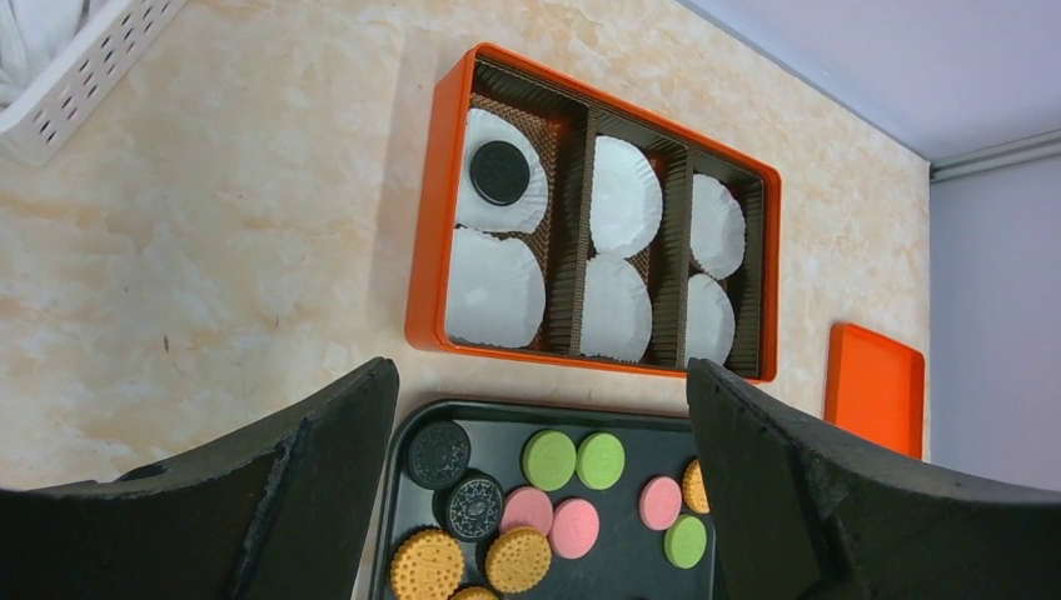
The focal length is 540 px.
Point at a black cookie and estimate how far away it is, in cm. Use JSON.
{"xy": [439, 446], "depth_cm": 35.7}
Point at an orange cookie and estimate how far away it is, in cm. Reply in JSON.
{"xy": [429, 559], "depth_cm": 35.0}
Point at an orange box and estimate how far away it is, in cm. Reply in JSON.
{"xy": [757, 306], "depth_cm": 49.6}
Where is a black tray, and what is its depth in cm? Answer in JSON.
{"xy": [624, 569], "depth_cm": 44.7}
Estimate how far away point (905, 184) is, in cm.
76.1
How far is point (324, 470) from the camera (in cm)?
10.0
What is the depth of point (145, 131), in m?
0.29
